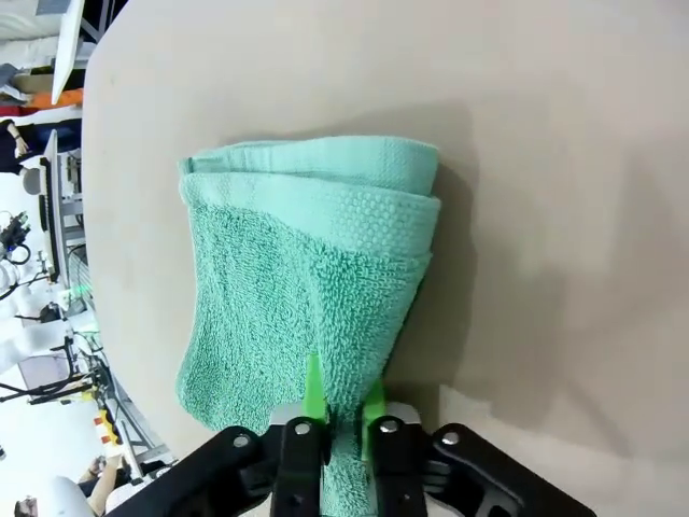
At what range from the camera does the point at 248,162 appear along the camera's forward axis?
6.88 inches

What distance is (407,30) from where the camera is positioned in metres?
0.129

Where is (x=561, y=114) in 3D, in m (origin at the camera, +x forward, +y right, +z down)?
(0.100, 0.065, -0.046)

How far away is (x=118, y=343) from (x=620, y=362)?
0.643 metres

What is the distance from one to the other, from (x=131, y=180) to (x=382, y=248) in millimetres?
363

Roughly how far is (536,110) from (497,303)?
65 mm

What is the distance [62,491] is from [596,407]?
30.80 inches

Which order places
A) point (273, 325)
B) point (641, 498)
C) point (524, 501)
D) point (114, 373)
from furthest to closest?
point (114, 373), point (273, 325), point (641, 498), point (524, 501)

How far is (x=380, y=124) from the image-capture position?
146mm

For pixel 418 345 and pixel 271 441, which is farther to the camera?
pixel 418 345

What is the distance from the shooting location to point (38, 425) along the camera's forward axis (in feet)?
6.999

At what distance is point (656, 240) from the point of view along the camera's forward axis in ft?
0.285

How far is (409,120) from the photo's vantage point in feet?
0.450

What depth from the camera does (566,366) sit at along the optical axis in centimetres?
11.2

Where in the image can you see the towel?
(307, 280)

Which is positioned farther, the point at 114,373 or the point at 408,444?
the point at 114,373

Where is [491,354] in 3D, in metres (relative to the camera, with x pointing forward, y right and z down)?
(0.131, 0.052, 0.031)

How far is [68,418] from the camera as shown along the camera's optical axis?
2.334 metres
